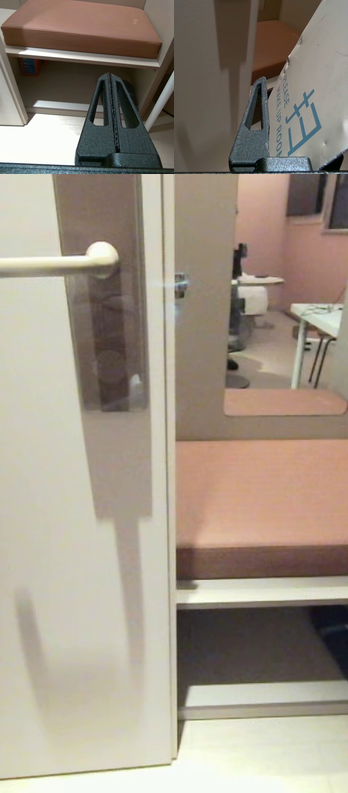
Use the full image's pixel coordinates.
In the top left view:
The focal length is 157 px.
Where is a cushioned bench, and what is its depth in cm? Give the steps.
Pixel: (81, 26)
Edge pixels: (6, 19), (157, 33)
Span in pixels = √((157 - 6)² + (33 - 19)²) = 152 px
Real span ≈ 65.2 cm
Depth = focal length · real span / span in pixels = 157 · 65.2 / 152 = 67.3 cm
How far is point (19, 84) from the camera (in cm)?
101.8
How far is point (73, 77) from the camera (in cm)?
110.3
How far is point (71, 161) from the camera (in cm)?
75.7
